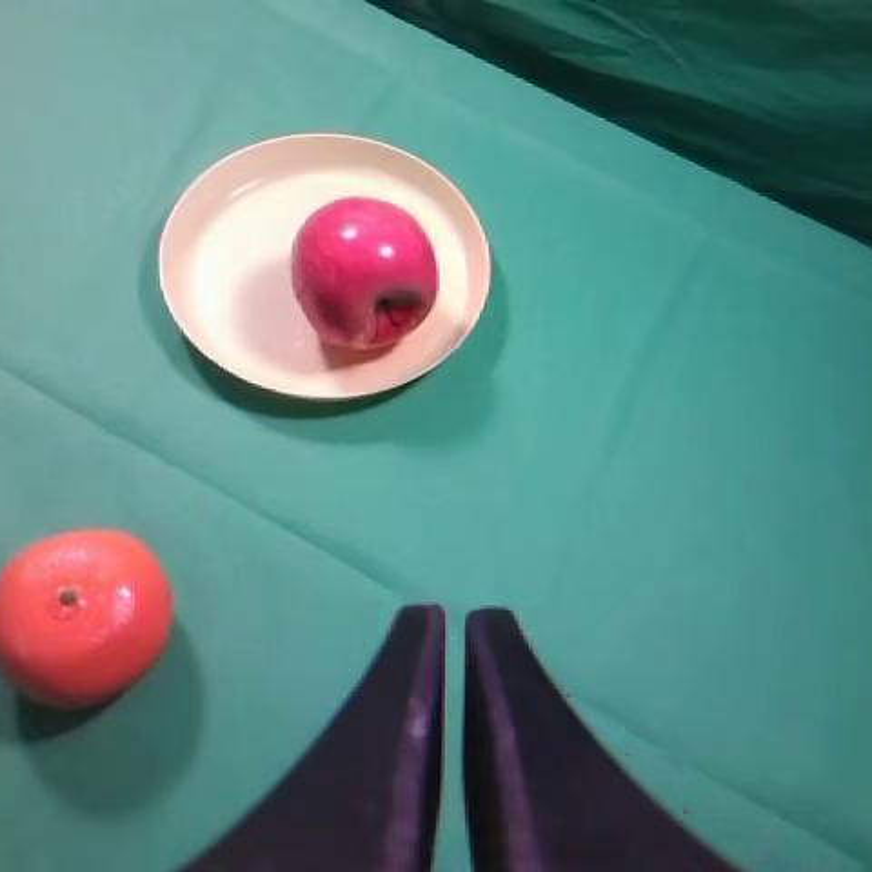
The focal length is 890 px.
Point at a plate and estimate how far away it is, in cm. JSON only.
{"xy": [235, 246], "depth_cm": 52.3}
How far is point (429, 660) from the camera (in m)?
0.100
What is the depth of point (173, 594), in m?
0.432
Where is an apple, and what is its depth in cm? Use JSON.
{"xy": [364, 271], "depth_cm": 43.3}
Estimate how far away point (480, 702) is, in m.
0.094
